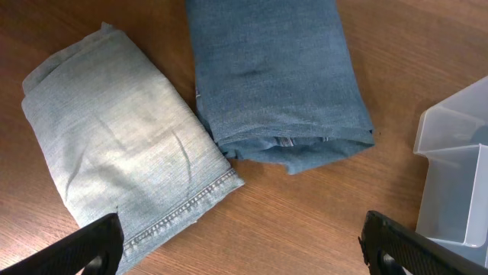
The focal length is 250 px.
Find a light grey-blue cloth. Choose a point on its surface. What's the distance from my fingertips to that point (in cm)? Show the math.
Where the fingertips would meet: at (242, 226), depth ≈ 9.5 cm
Light grey-blue cloth: at (138, 164), depth ≈ 26.6 cm
Forward = object depth - fingertip depth = 26.6 - 9.5 = 17.1 cm
Right of the fingertips ≈ -11.4 cm
Down from the fingertips ≈ -0.5 cm
Distance = √(forward² + right² + down²) = √(17.1² + (-11.4)² + (-0.5)²) = 20.6 cm
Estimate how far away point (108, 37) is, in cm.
29.0
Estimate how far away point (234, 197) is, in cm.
30.2
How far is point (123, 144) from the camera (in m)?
0.270
